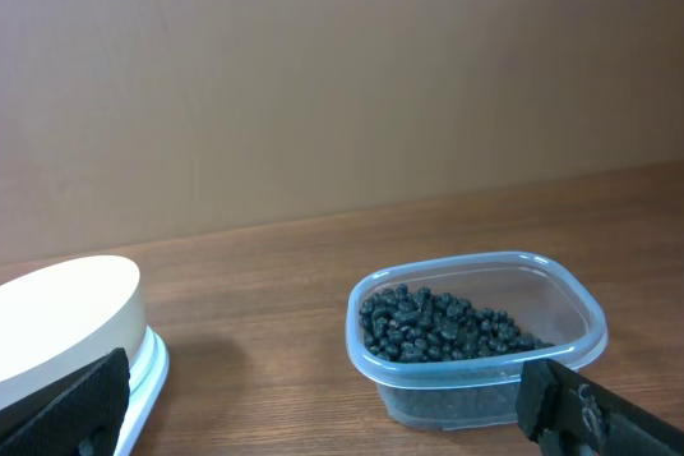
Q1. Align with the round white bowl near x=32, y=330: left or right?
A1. I'd say left.

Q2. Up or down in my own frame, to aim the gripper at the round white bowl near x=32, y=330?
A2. Shift down.

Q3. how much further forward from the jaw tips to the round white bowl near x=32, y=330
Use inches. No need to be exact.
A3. 9 in or so.

